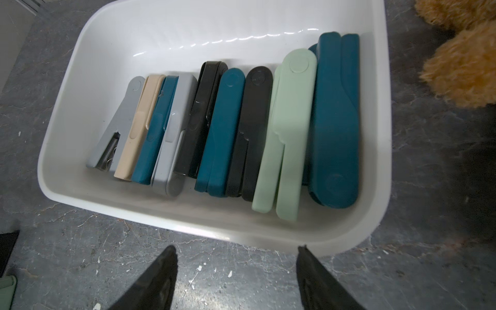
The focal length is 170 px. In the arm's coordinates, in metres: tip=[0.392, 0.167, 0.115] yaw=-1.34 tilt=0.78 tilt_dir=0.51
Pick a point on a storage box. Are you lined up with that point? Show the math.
Storage box: at (188, 32)
Where the gripper would land if lowered straight down: (251, 244)
Gap right in the picture ≈ -0.091 m
Gap up in the picture ≈ 0.239 m
Picture right, in the arm's axes = (cos(yaw), sin(yaw)) = (cos(-1.34), sin(-1.34)) = (0.229, -0.973)
Picture up, in the arm's axes = (-sin(yaw), cos(yaw)) = (0.973, 0.229)
Move = gap right * picture right + gap up * picture up = -0.091 * (0.229, -0.973) + 0.239 * (0.973, 0.229) = (0.212, 0.143) m
New position = tip + move = (0.392, 0.167) + (0.212, 0.143) = (0.604, 0.310) m
Distance to move = sqrt(0.212^2 + 0.143^2) = 0.256 m
Lined up (within 0.02 m)? 0.256 >= 0.02, so no
